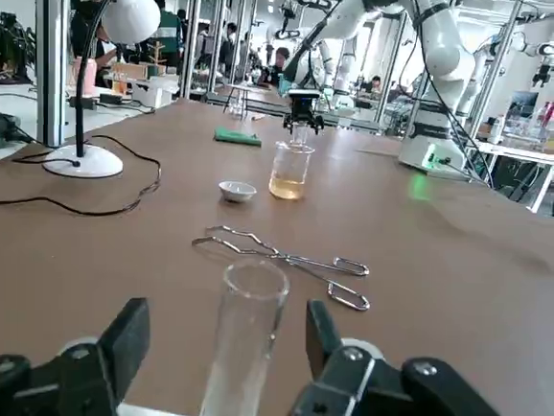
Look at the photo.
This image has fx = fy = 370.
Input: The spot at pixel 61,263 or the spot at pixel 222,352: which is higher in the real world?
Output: The spot at pixel 222,352.
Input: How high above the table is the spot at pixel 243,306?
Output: 17.1 cm.
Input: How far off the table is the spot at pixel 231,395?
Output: 13.7 cm.
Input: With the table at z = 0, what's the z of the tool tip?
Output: 13.5 cm.
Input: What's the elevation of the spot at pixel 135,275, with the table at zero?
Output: 0.0 cm.
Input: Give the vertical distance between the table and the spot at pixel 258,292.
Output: 17.5 cm.
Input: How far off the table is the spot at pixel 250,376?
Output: 14.6 cm.
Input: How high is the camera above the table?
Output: 23.3 cm.
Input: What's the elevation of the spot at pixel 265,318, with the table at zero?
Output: 16.8 cm.
